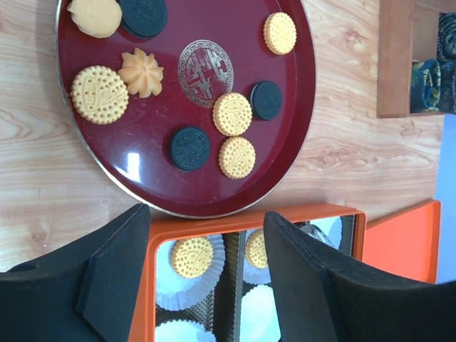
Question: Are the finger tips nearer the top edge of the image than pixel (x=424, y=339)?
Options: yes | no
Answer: yes

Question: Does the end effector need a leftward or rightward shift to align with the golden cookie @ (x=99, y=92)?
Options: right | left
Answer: left

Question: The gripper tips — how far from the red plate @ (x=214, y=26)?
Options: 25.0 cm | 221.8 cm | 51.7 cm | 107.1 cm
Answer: 25.0 cm

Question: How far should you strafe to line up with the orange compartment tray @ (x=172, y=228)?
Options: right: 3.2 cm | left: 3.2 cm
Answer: left: 3.2 cm

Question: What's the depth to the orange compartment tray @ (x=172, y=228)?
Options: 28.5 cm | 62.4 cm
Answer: 28.5 cm

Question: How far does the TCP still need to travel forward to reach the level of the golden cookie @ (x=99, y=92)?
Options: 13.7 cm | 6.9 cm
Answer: 13.7 cm

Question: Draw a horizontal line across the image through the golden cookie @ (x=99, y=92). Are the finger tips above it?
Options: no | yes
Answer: no

